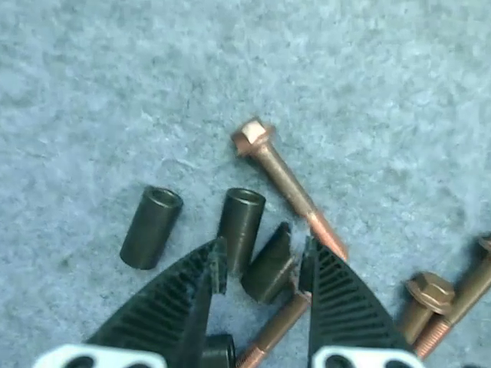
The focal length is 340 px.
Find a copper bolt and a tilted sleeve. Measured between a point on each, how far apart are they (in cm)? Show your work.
Copper bolt: pixel (274, 332), depth ≈ 16.4 cm
Tilted sleeve: pixel (270, 274), depth ≈ 15.1 cm
Gap across the image ≈ 3.0 cm
Depth gap = 16.4 − 15.1 = 1.3 cm
Straight-line distance = √(gap across the image² + depth gap²) = √(3.0² + 1.3²) = 3.3 cm
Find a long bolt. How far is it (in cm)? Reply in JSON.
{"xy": [291, 188], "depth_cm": 14.7}
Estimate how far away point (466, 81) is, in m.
0.140
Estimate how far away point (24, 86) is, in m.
0.154
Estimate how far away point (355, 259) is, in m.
0.162
